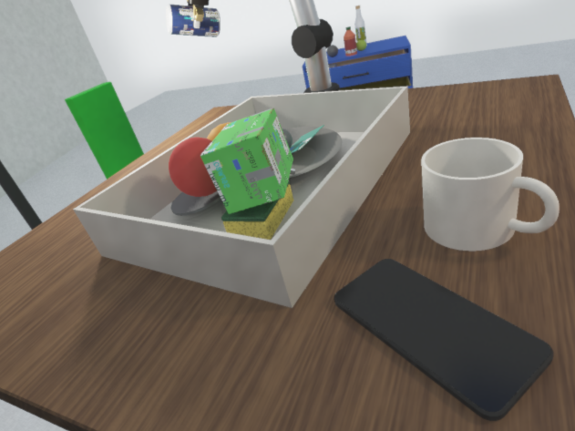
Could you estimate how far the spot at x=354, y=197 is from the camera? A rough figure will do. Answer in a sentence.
Its depth is about 0.46 meters.

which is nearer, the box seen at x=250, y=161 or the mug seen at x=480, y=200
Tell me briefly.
Should be the mug.

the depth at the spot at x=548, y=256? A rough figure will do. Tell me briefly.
0.34 meters.

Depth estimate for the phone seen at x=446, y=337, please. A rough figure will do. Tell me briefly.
0.29 meters or so.

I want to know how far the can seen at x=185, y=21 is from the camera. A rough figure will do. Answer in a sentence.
That's 0.92 meters.

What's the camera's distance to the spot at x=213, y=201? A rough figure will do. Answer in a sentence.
Its depth is about 0.52 meters.

